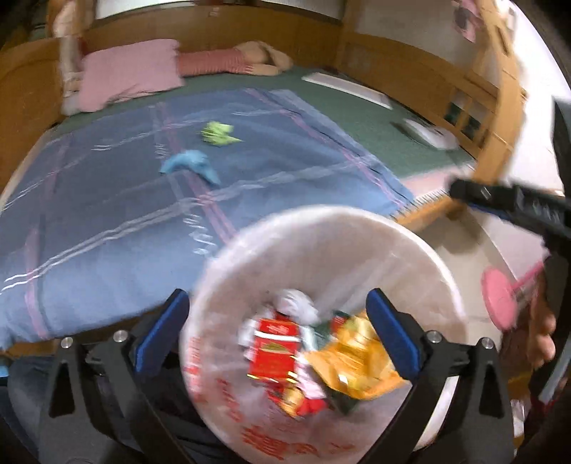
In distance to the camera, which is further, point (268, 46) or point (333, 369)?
point (268, 46)

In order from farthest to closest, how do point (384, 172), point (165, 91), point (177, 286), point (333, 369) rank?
1. point (165, 91)
2. point (384, 172)
3. point (177, 286)
4. point (333, 369)

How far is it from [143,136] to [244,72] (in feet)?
2.605

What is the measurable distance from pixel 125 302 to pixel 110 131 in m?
0.534

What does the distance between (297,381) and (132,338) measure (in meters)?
0.225

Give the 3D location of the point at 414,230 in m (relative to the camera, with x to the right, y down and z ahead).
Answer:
(0.353, 0.002, 0.487)

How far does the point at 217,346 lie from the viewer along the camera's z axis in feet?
0.689

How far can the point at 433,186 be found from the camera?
488 millimetres

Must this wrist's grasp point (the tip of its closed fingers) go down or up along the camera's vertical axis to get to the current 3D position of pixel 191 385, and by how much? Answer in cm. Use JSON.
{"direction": "down", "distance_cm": 9.3}

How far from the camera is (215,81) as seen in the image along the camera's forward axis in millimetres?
813

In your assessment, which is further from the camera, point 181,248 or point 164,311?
point 181,248

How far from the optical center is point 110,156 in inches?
14.57

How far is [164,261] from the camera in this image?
9.83 inches

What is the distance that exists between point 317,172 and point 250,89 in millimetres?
577

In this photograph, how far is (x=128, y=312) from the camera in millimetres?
206

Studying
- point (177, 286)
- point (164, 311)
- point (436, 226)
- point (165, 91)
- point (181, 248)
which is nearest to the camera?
point (164, 311)

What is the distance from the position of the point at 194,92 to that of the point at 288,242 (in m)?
0.770

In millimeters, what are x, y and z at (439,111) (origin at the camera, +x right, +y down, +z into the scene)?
(969, -705, 896)

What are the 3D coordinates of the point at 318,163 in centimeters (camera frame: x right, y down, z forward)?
(8.5, -13.5, 42.8)

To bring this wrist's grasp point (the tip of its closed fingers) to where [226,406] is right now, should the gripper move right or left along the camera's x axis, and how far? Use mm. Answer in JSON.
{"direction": "left", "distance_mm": 47}

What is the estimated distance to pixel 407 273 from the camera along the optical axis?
227 mm

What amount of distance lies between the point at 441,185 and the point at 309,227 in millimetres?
540

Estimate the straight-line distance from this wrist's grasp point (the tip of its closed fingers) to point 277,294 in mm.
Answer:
177

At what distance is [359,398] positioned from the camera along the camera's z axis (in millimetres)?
155

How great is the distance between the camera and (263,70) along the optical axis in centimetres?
94.6

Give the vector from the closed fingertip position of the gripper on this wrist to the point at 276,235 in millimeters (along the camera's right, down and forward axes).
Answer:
(0, -29, 103)

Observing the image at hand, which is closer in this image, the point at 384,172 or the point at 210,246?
the point at 210,246
